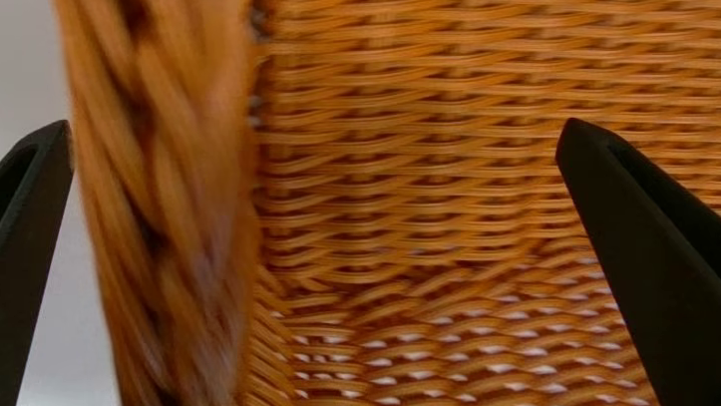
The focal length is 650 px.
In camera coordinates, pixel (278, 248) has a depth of 7 inches.
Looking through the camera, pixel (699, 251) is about 4 inches away.
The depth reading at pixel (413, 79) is 7 inches.
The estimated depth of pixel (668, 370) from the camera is 4 inches.
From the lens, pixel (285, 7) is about 6 inches away.
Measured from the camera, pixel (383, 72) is 6 inches away.
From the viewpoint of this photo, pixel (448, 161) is 7 inches away.
